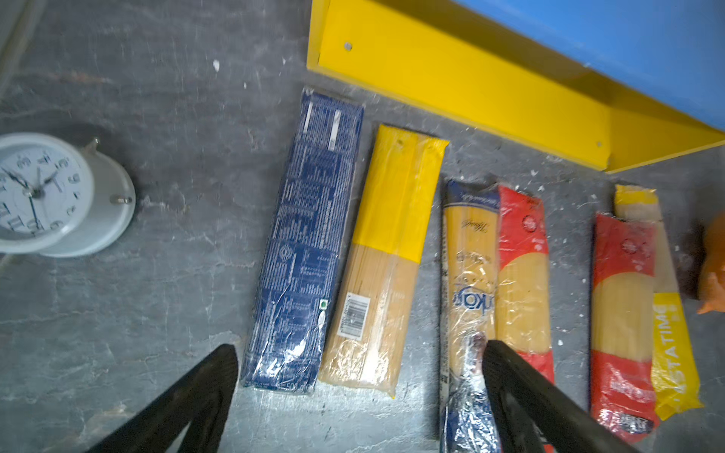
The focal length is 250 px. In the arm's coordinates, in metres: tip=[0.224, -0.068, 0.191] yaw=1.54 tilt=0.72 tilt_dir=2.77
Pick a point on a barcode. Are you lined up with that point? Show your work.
Barcode: pixel (356, 307)
Spot straight below the gripper: (316, 309)
Error right in the picture ≈ 0.041 m
Error up in the picture ≈ -0.002 m
Picture right, in the arm's axes = (cos(yaw), sin(yaw)) = (cos(1.54), sin(1.54)) = (0.031, 1.000)
Picture up, in the arm's axes = (-sin(yaw), cos(yaw)) = (-1.000, 0.031)
Move = error right * picture right + error up * picture up = 0.041 * (0.031, 1.000) + (-0.002) * (-1.000, 0.031) = (0.003, 0.041) m
Goal = tip + move = (0.224, -0.068) + (0.003, 0.041) = (0.227, -0.027) m
Distance to move = sqrt(0.003^2 + 0.041^2) = 0.041 m
Lined up (within 0.02 m)? 0.041 >= 0.02, so no
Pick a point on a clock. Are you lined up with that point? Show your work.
Clock: pixel (66, 189)
Spot straight below the gripper: (316, 309)
Error right in the picture ≈ -0.185 m
Error up in the picture ≈ 0.087 m
Picture right, in the arm's axes = (cos(yaw), sin(yaw)) = (cos(1.54), sin(1.54)) = (0.031, 1.000)
Picture up, in the arm's axes = (-sin(yaw), cos(yaw)) = (-1.000, 0.031)
Move = error right * picture right + error up * picture up = -0.185 * (0.031, 1.000) + 0.087 * (-1.000, 0.031) = (-0.093, -0.182) m
Goal = tip + move = (0.224, -0.068) + (-0.093, -0.182) = (0.131, -0.250) m
Distance to move = sqrt((-0.093)^2 + (-0.182)^2) = 0.204 m
Lined up (within 0.02 m)? 0.204 >= 0.02, so no
